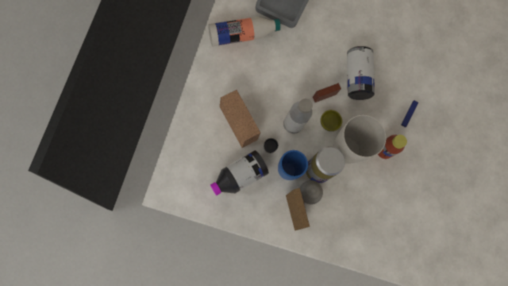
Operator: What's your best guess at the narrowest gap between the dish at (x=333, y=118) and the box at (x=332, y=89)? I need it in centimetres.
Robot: 3 cm
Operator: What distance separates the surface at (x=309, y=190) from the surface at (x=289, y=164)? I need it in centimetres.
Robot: 9 cm
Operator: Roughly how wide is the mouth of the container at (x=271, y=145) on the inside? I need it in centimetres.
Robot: 3 cm
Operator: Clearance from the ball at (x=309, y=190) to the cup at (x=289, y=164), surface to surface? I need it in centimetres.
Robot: 2 cm
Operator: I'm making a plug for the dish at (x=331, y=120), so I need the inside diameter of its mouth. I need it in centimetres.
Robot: 5 cm
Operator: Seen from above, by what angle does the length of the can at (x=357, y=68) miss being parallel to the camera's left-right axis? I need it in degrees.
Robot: 88°
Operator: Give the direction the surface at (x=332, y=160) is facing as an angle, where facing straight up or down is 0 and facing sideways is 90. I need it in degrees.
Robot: 0°
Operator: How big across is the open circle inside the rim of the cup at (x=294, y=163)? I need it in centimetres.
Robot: 6 cm
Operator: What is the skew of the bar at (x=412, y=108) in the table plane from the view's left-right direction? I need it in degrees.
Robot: 60°
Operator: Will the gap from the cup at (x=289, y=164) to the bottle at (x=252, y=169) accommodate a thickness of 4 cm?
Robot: no
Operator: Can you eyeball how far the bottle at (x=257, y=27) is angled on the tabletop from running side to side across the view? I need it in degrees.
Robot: 12°
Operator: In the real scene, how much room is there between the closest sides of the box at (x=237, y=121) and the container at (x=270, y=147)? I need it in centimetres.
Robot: 2 cm
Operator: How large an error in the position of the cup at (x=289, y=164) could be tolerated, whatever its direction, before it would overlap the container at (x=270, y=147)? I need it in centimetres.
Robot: 3 cm
